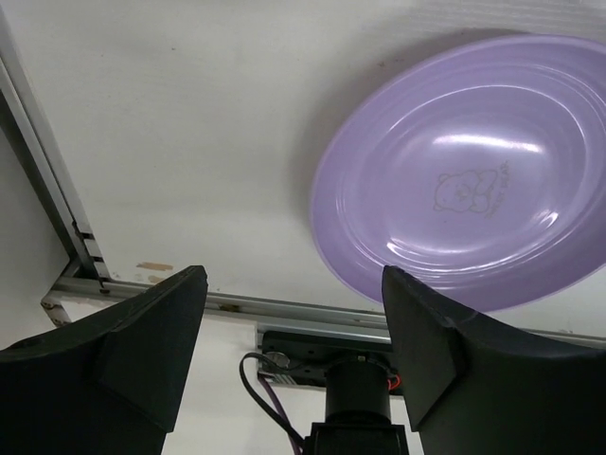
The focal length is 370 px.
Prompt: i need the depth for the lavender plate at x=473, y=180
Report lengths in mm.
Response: 229 millimeters

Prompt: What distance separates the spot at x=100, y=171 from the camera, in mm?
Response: 250 millimeters

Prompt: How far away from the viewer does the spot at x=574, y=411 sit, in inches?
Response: 1.9 inches

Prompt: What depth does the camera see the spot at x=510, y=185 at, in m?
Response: 0.229 meters

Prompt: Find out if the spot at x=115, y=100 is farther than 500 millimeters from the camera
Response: no

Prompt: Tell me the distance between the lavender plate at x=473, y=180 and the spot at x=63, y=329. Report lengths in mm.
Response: 223 millimeters

